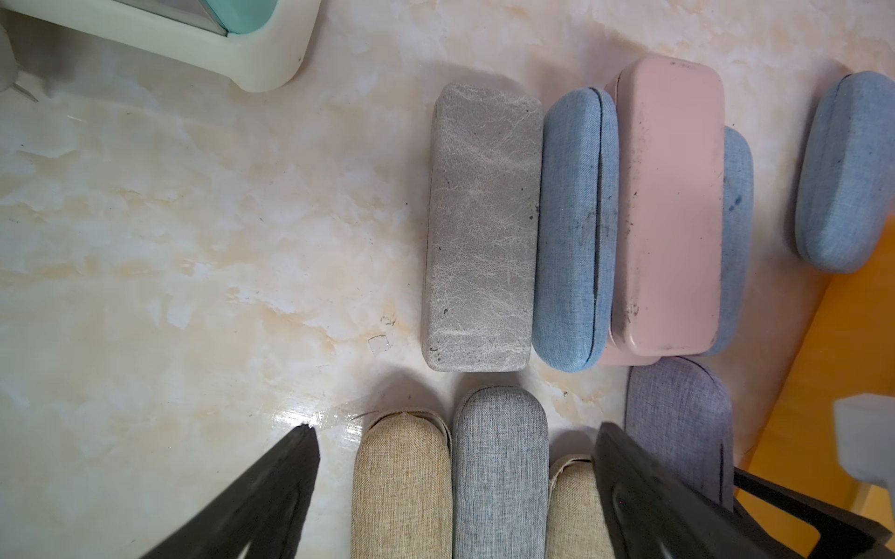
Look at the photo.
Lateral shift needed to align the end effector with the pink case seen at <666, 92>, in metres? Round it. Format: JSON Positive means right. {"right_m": 0.12}
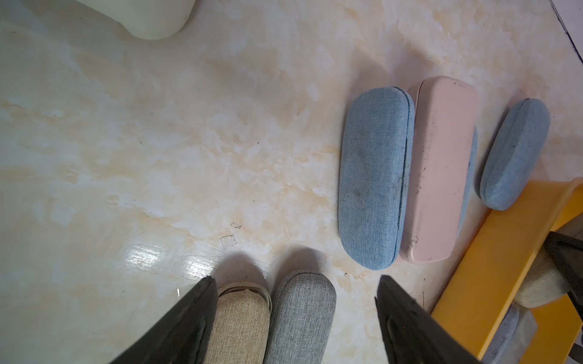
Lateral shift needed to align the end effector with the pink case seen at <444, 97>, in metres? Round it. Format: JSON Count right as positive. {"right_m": 0.13}
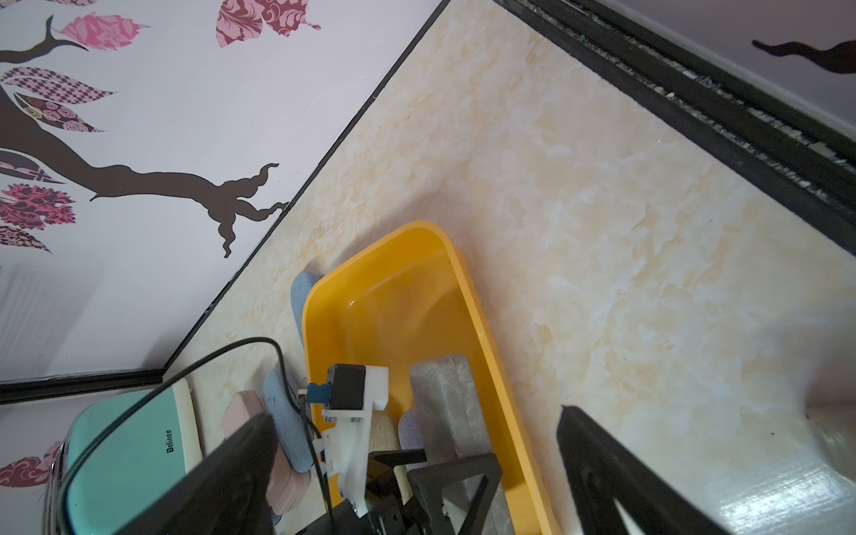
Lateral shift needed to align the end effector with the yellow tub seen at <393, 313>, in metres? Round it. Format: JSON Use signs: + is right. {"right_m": -0.04}
